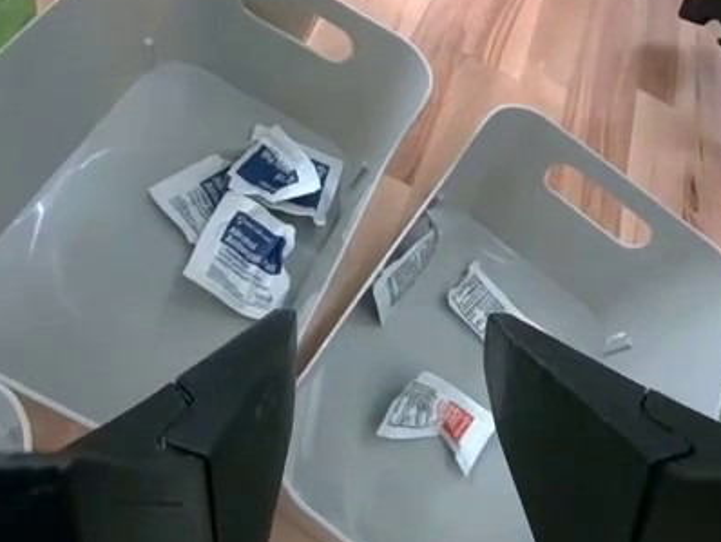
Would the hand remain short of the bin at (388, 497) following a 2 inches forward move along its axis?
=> Yep.
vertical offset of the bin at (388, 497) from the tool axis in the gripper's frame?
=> Down by 5.1 inches.
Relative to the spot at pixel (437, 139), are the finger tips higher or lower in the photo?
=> Lower.
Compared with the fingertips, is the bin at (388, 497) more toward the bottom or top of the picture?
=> Bottom.
